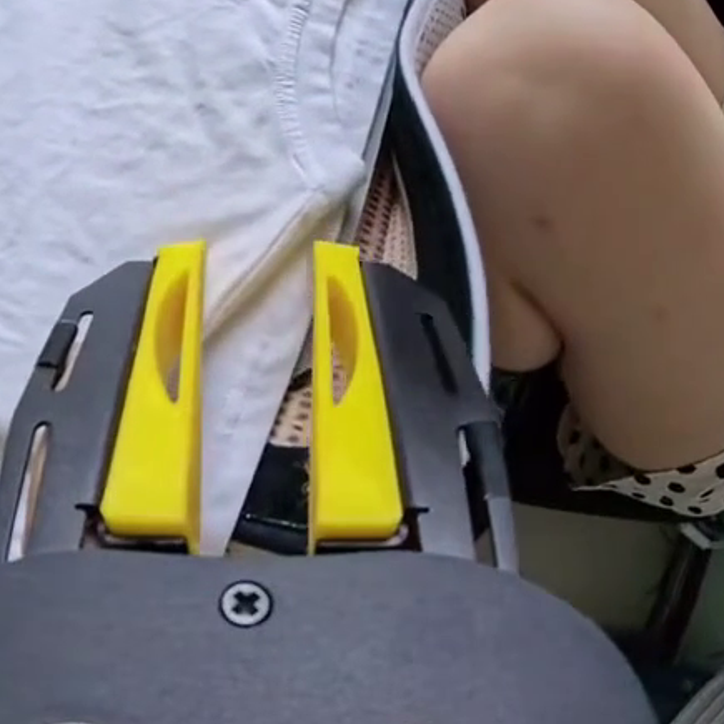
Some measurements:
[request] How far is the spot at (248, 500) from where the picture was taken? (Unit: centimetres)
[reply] Roughly 23.5 cm
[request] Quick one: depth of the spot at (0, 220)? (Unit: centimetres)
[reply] Roughly 19.6 cm
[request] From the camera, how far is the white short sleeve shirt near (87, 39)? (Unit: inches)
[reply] Roughly 8.2 in
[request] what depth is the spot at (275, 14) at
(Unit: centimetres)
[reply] Roughly 24.9 cm
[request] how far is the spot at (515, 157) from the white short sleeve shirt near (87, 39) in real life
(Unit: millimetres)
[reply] Roughly 272 mm
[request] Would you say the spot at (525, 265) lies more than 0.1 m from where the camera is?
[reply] Yes
